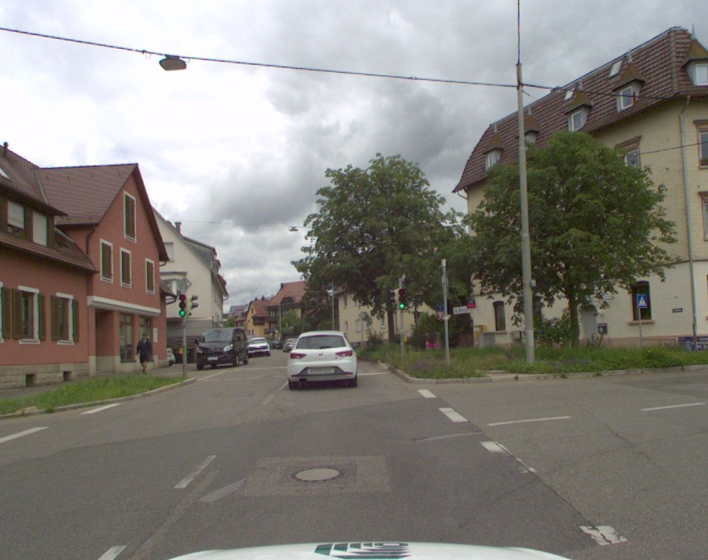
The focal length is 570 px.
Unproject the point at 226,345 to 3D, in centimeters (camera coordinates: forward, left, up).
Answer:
(2721, 608, -315)

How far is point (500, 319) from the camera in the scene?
37.3 m

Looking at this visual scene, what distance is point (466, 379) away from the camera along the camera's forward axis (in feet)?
47.1

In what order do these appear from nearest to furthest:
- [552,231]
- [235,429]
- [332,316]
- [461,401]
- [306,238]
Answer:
[235,429] < [461,401] < [552,231] < [306,238] < [332,316]

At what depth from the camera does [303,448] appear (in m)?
7.03

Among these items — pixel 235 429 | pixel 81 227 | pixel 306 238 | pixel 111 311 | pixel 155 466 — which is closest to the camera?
pixel 155 466

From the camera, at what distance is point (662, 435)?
279 inches

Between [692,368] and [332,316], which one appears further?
[332,316]

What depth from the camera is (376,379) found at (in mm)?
15723

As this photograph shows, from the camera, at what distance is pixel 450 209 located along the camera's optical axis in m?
30.4

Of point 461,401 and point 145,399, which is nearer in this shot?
point 461,401

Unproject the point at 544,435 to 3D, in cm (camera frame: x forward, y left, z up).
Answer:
(725, -245, -197)

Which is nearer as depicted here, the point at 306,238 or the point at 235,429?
the point at 235,429

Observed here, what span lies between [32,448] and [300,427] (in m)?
3.76

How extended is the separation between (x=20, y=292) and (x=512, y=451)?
17.4 meters

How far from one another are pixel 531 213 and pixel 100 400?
1439cm

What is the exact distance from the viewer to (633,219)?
62.4 feet

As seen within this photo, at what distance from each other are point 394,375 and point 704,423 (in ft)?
32.0

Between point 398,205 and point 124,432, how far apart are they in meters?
21.8

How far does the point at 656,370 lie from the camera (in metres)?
16.4

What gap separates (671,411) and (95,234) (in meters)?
21.4

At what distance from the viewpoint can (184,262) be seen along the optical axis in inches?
1651

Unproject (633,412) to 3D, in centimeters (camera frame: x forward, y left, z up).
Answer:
(896, -444, -209)
